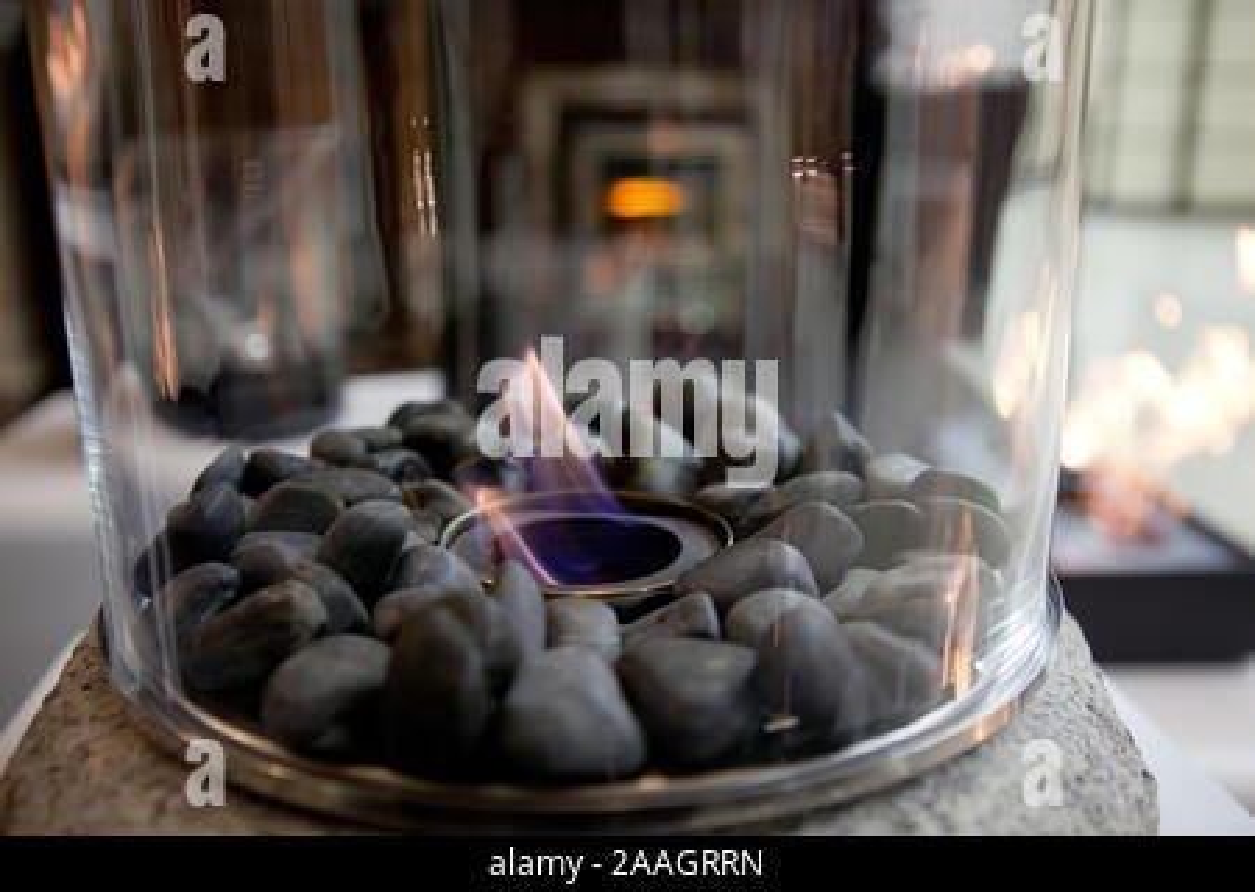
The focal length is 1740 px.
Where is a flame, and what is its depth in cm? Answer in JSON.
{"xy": [539, 464], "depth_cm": 58.7}
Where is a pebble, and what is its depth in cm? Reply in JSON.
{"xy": [436, 698], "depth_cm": 39.9}
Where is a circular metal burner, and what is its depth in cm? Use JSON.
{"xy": [595, 542], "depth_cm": 52.6}
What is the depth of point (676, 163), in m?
0.708
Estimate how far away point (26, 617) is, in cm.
74.1
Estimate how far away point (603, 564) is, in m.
0.518
